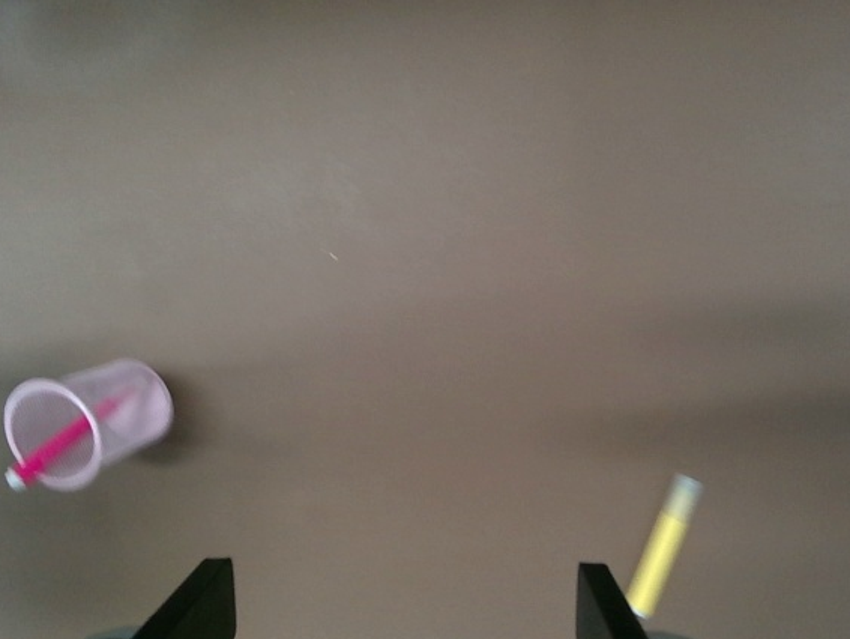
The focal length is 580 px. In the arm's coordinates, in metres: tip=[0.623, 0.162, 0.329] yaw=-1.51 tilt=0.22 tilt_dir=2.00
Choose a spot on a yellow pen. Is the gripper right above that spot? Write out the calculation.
Yellow pen: pixel (672, 526)
Where the gripper would land: (515, 356)
Offset right in the picture ≈ 0.134 m
Offset up in the picture ≈ -0.143 m
Picture right, in the arm's axes = (cos(yaw), sin(yaw)) = (cos(-1.51), sin(-1.51)) = (0.061, -0.998)
Picture up, in the arm's axes = (-sin(yaw), cos(yaw)) = (0.998, 0.061)
Move = offset right × picture right + offset up × picture up = 0.134 × (0.061, -0.998) + (-0.143) × (0.998, 0.061) = (-0.135, -0.142) m
Target = tip + move = (0.623, 0.162) + (-0.135, -0.142) = (0.488, 0.020) m
Distance to move = √((-0.135)² + (-0.142)²) = 0.196 m
Lined up (within 0.02 m)? 0.196 ≥ 0.02, so no
